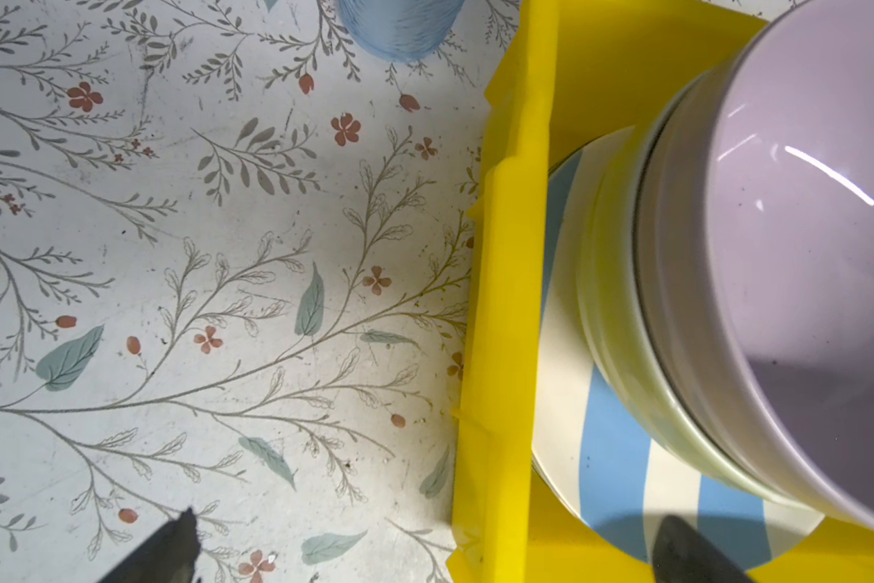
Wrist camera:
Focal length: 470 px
(1) vertical offset of the lilac bowl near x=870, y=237 from the tool axis in the tool frame?
Solution: Seen from the wrist camera, the lilac bowl sits off the gripper axis vertically, at 2.0 cm up.
(2) What's the horizontal offset of the lilac bowl from the tool tip in this view?
Solution: Measured sideways from the fingers, the position of the lilac bowl is 17.5 cm to the right.
(3) Along the tool's pointing axis, how far past the tip is the lilac bowl?
Solution: The approach-axis offset between the TCP and the lilac bowl is 10.3 cm.
